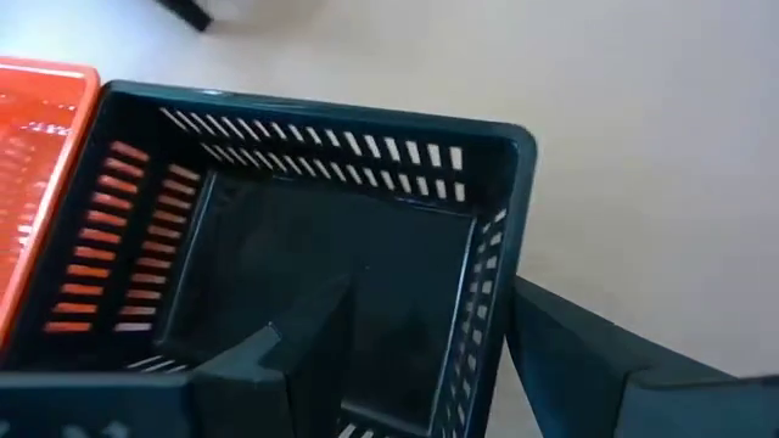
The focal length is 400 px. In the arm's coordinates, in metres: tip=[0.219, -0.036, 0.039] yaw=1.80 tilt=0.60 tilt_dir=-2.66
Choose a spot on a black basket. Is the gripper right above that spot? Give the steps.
Black basket: at (329, 231)
Where the gripper would land: (438, 298)
Offset right in the image ≈ -0.045 m
Offset up in the image ≈ 0.028 m
Image right, in the arm's axes = (cos(yaw), sin(yaw)) = (cos(1.80), sin(1.80)) = (-0.227, 0.974)
Image up, in the arm's axes = (-sin(yaw), cos(yaw)) = (-0.974, -0.227)
Move = offset right · image right + offset up · image up = -0.045 · (-0.227, 0.974) + 0.028 · (-0.974, -0.227) = (-0.017, -0.050) m
Target = tip + move = (0.219, -0.036) + (-0.017, -0.050) = (0.202, -0.086) m
Length of the move = √((-0.017)² + (-0.050)²) = 0.053 m
Lined up (within 0.02 m)? 0.053 ≥ 0.02, so no
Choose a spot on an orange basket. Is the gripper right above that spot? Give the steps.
Orange basket: at (35, 158)
Where the gripper would land: (438, 298)
Offset right in the image ≈ -0.219 m
Offset up in the image ≈ 0.077 m
Image right, in the arm's axes = (cos(yaw), sin(yaw)) = (cos(1.80), sin(1.80)) = (-0.227, 0.974)
Image up, in the arm's axes = (-sin(yaw), cos(yaw)) = (-0.974, -0.227)
Move = offset right · image right + offset up · image up = -0.219 · (-0.227, 0.974) + 0.077 · (-0.974, -0.227) = (-0.025, -0.231) m
Target = tip + move = (0.219, -0.036) + (-0.025, -0.231) = (0.194, -0.267) m
Length of the move = √((-0.025)² + (-0.231)²) = 0.232 m
Lined up (within 0.02 m)? 0.232 ≥ 0.02, so no
